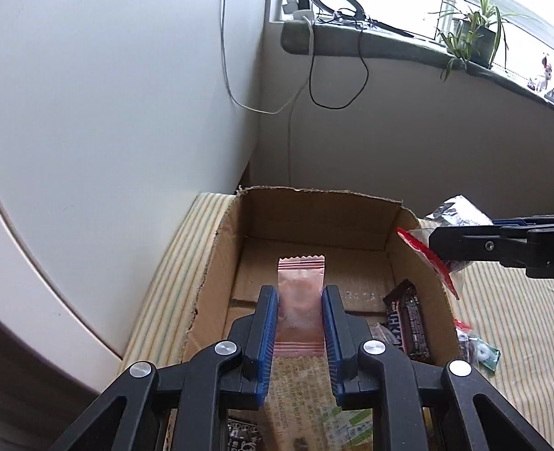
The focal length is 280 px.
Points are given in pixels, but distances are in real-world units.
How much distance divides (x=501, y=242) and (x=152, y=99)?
26.8cm

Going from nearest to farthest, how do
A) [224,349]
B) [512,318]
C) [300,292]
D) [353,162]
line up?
1. [224,349]
2. [300,292]
3. [512,318]
4. [353,162]

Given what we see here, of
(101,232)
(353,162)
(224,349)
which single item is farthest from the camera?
(353,162)

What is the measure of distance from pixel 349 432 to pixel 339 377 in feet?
0.31

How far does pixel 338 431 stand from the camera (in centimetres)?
12.7

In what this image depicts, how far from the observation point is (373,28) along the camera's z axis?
0.87 metres

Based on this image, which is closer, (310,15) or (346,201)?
(346,201)

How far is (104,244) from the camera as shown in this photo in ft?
0.60

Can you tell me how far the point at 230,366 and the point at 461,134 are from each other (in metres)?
0.75

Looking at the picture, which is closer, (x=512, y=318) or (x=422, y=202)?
(x=512, y=318)

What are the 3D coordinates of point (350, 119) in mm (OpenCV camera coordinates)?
(171, -251, 620)

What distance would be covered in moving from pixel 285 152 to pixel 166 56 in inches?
20.13

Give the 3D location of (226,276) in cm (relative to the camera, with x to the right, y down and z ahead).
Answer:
(-4.2, 4.2, 23.1)

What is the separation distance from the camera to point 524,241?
0.289ft

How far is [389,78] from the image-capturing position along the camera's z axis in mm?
542

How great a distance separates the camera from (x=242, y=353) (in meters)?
0.08

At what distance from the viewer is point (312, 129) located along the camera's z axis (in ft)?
2.14

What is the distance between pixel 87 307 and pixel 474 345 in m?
0.31

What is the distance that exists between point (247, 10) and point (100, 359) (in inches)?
20.71

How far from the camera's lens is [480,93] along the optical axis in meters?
0.50

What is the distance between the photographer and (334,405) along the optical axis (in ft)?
0.44

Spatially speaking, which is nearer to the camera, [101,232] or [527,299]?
[101,232]

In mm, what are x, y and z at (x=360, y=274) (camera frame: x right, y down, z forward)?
(81, 48, 264)
